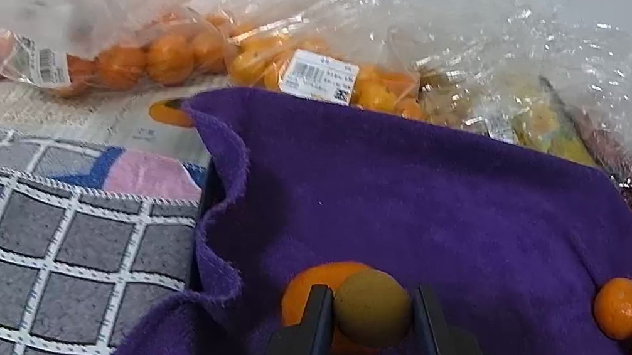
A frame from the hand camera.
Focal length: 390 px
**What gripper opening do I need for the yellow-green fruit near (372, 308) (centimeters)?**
About 2.5cm

